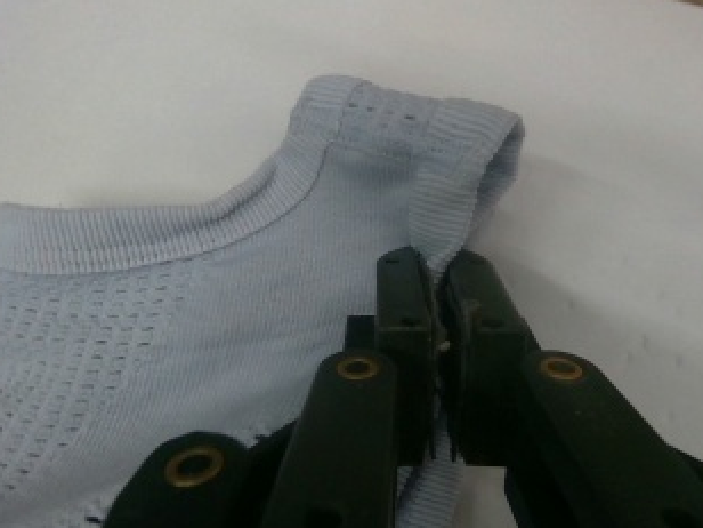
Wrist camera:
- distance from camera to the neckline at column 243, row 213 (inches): 4.7
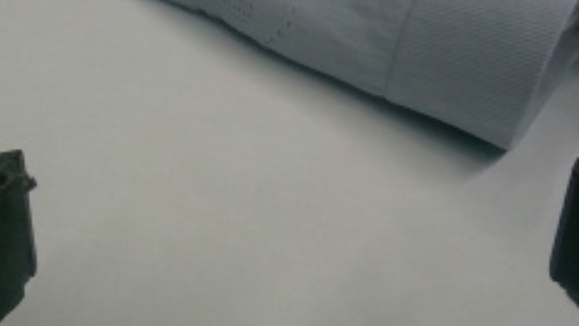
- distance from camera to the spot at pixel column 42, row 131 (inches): 7.9
